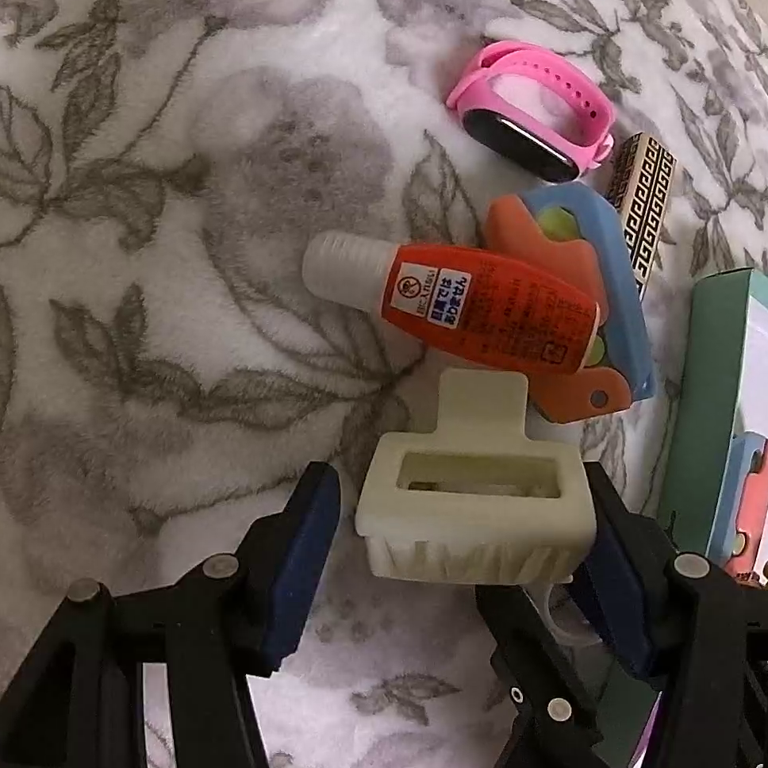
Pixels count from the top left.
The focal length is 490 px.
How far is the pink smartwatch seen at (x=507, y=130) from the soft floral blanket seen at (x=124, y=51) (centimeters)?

12.7 cm

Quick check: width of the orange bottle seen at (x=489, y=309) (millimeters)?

26 mm

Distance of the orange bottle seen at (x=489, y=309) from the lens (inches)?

4.5 in

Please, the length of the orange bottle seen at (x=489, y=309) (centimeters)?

7.7 cm

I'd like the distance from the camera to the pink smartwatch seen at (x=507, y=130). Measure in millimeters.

143 mm

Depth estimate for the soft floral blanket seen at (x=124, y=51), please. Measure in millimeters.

104 mm

